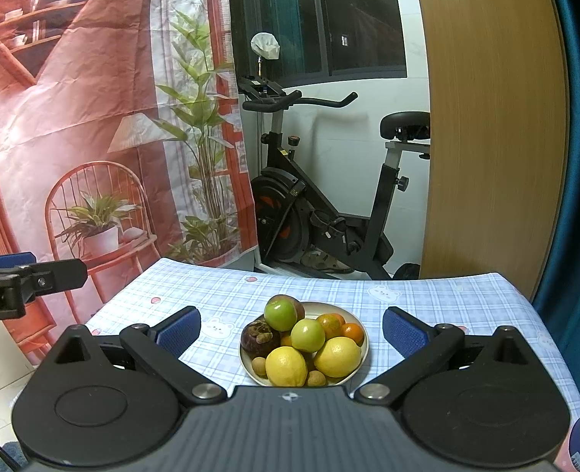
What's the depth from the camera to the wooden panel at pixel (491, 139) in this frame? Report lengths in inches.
16.8 in.

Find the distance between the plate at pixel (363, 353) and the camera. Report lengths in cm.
36.1 cm.

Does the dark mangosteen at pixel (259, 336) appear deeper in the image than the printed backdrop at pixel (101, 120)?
No.

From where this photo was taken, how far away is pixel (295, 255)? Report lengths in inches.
55.6 in.

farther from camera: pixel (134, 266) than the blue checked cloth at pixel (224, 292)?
Yes.

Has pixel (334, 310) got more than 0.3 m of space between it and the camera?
Yes.

